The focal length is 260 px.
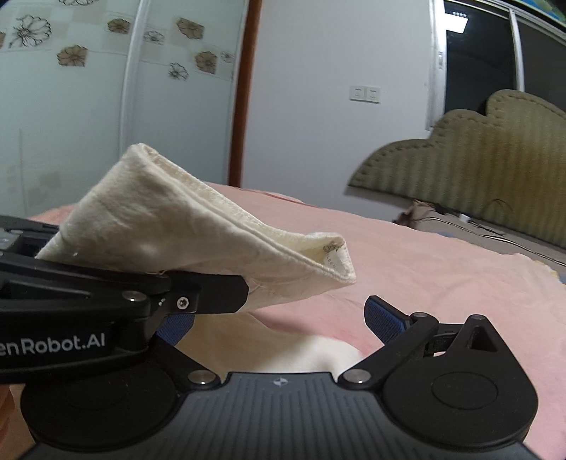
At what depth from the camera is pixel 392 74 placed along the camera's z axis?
1.229 metres

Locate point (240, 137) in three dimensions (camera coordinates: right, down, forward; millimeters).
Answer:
(-288, -718, 1748)

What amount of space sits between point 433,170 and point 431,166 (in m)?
0.027

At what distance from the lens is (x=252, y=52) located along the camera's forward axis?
5.013ft

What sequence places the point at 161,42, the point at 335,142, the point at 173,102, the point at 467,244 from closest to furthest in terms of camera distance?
the point at 467,244 < the point at 161,42 < the point at 173,102 < the point at 335,142

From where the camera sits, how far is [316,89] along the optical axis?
57.13 inches

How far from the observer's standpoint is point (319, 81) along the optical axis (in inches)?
56.16

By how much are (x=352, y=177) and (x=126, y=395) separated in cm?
153.0

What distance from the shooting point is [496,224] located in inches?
44.91

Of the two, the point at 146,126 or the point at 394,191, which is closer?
the point at 146,126

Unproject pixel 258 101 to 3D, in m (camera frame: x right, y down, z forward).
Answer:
(-0.159, -0.948, 1.640)

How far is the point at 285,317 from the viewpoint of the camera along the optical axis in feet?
1.057

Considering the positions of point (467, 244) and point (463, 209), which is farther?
point (463, 209)

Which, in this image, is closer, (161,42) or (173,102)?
(161,42)

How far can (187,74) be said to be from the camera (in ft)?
3.901

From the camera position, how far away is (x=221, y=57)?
1.370 m

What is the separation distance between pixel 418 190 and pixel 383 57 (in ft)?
2.694

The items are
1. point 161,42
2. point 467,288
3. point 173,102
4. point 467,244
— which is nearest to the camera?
point 467,288

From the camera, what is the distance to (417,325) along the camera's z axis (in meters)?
0.083

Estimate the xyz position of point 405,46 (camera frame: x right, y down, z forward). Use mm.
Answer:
(723, -1138, 1135)

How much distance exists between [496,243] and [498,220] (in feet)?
1.105

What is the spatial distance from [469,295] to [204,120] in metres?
1.562

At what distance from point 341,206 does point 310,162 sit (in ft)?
1.103
